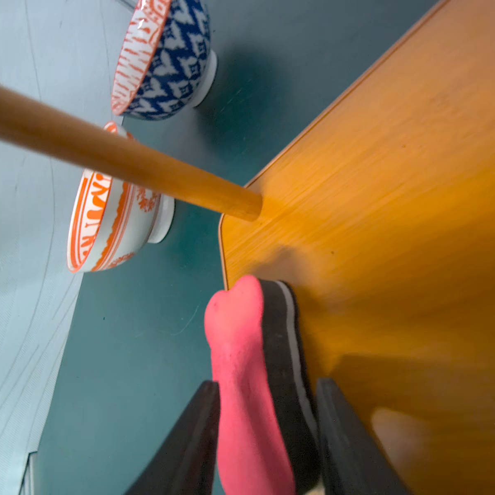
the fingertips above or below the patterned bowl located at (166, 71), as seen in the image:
below
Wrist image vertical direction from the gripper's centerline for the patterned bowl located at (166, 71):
up
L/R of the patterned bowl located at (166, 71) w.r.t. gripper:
left
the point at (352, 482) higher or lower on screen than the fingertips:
lower
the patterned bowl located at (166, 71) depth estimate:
0.191 metres
